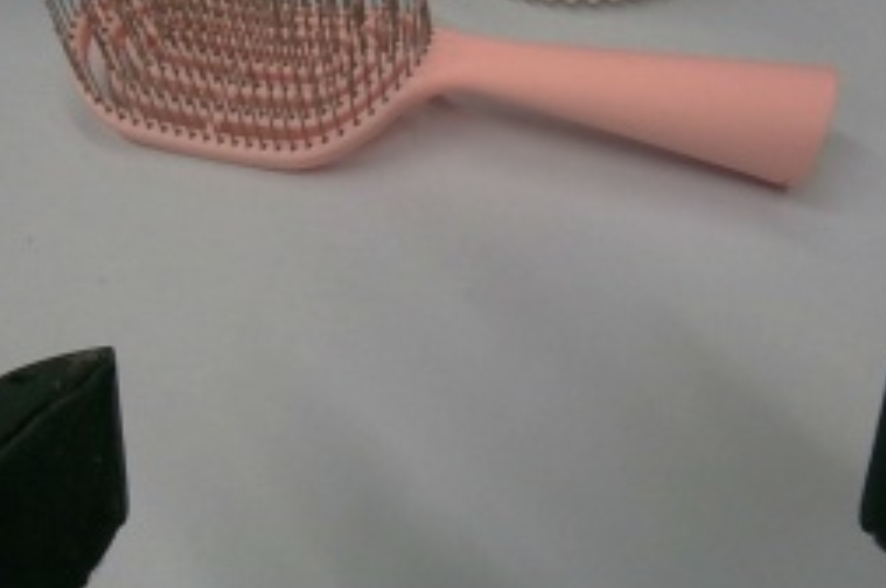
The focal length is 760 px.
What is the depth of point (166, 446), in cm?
17.5
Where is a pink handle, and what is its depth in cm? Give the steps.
Pixel: (730, 113)
Edges: (489, 96), (827, 128)
Apparent size = √((827 - 489)² + (128 - 96)²) = 340 px
Real size ≈ 8.5 cm
Distance = focal length · real size / apparent size = 760 · 8.5 / 340 = 19.0 cm
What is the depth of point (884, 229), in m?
0.192
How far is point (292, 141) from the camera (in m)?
0.218
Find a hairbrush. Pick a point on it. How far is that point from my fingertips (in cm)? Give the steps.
Where the fingertips would meet: pixel (475, 359), depth ≈ 11.2 cm
Hairbrush: pixel (250, 54), depth ≈ 23.7 cm
Ahead = object depth - fingertip depth = 23.7 - 11.2 = 12.5 cm
Right of the fingertips ≈ -6.0 cm
Down from the fingertips ≈ -8.8 cm
Straight-line distance = √(ahead² + right² + down²) = √(12.5² + (-6.0)² + (-8.8)²) = 16.4 cm
